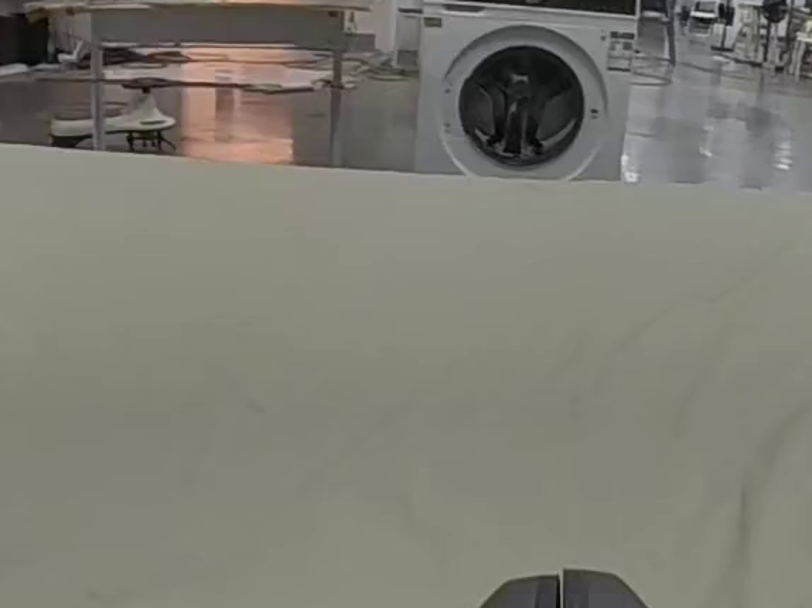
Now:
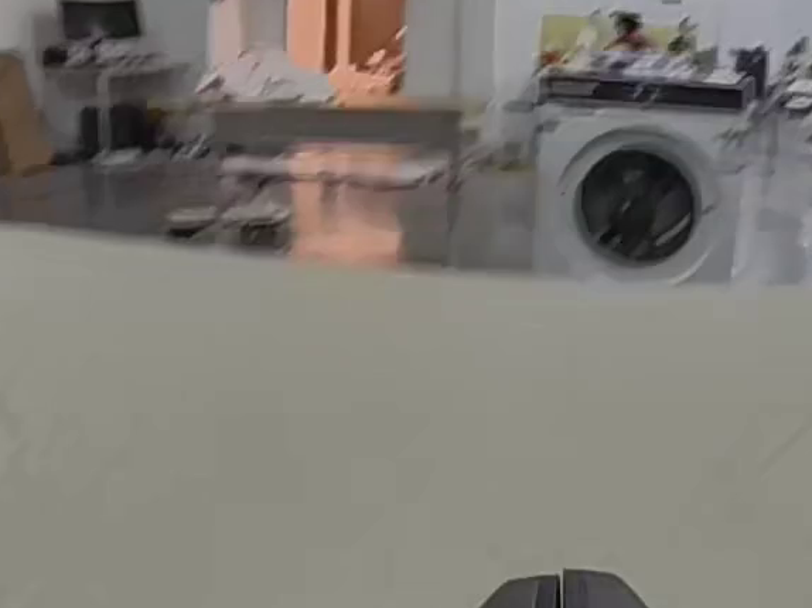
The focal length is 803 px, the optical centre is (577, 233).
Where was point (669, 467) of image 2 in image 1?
[509, 357]
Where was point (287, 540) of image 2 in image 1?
[101, 433]
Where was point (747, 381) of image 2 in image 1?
[604, 272]
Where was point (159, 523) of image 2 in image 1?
out of view
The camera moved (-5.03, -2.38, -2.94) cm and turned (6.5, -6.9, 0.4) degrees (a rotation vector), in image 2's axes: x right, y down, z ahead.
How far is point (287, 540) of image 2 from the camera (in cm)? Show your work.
In image 1: (101, 433)
Lens distortion: too large to triangulate
Estimated depth ≈ 46.7 cm
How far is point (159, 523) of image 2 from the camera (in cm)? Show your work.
In image 1: out of view, so can't triangulate
Estimated depth ≈ 46.1 cm
